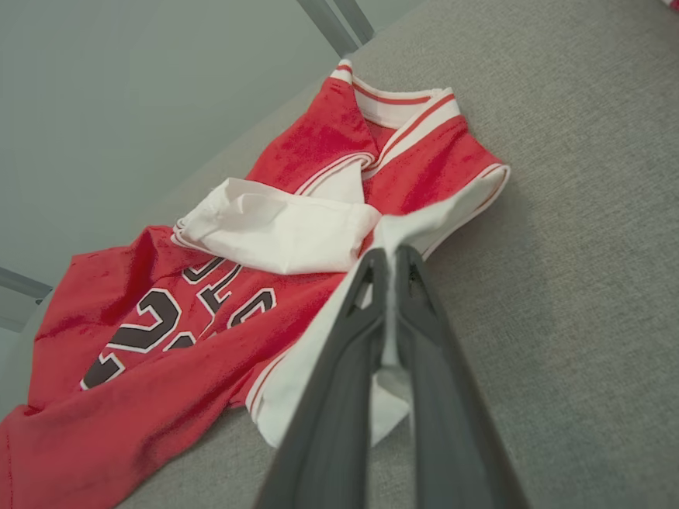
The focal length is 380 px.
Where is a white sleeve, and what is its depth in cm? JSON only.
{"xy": [282, 232], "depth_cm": 22.9}
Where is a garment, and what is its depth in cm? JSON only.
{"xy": [172, 321], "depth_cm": 26.8}
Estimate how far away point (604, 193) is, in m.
0.166
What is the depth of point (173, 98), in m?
0.696
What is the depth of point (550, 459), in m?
0.135
